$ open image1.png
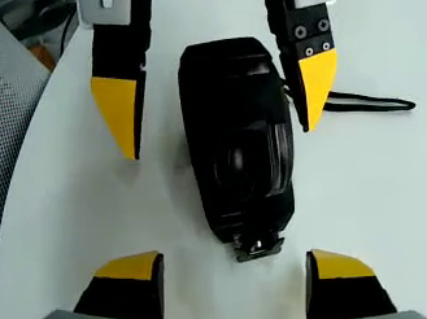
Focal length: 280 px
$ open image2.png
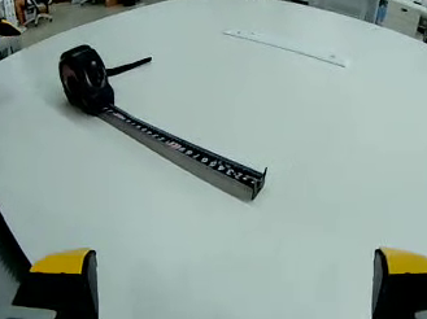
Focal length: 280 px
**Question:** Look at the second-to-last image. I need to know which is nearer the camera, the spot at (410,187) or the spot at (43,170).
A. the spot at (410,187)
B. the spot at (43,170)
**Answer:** A

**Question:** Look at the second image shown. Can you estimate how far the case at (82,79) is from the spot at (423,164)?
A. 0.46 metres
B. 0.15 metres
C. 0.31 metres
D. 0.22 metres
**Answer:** A

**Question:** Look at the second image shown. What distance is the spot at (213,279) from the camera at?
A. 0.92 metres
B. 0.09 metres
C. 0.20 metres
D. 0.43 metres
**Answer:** C

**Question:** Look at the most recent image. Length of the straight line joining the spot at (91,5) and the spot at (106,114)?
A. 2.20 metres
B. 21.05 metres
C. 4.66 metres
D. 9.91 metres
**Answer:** C

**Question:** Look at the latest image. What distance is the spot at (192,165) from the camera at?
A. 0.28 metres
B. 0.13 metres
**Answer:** A

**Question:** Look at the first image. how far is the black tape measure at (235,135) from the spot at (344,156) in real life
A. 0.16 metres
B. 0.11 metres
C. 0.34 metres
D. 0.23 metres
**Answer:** B

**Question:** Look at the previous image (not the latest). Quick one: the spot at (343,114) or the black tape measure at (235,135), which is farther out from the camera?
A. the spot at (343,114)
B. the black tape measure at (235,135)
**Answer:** A

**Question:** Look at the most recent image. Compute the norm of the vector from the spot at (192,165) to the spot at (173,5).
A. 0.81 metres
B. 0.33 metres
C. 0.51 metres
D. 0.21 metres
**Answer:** A

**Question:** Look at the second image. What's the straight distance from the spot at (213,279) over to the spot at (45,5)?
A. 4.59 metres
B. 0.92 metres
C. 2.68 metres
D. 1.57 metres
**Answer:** A

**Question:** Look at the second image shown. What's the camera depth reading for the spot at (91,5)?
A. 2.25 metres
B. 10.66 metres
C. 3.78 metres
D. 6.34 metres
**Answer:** C

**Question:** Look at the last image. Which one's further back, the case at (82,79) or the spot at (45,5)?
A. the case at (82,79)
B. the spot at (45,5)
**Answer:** B

